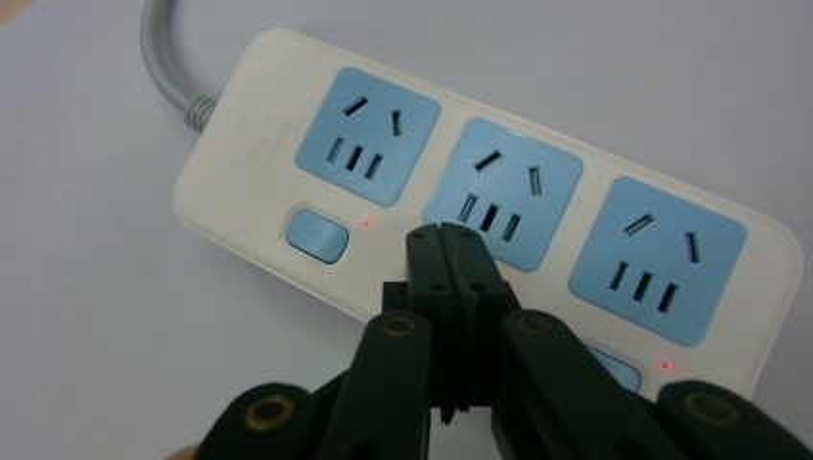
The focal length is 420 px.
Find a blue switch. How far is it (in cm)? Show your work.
Position in the image: (317, 234)
Endpoints: (289, 222), (344, 249)
Apparent span = √((344 − 289)² + (249 − 222)²) = 61 px
True span ≈ 1.8 cm
Distance from the camera = focal length × true span ÷ apparent span = 420 × 1.8 ÷ 61 = 12.4 cm
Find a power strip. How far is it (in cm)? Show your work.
Position in the image: (259, 163)
Endpoints: (206, 127), (769, 347)
Apparent span = √((769 − 206)² + (347 − 127)²) = 604 px
True span ≈ 16.3 cm
Distance from the camera = focal length × true span ÷ apparent span = 420 × 16.3 ÷ 604 = 11.3 cm
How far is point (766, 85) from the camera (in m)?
0.136
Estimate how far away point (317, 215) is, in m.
0.119
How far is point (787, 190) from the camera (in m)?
0.130
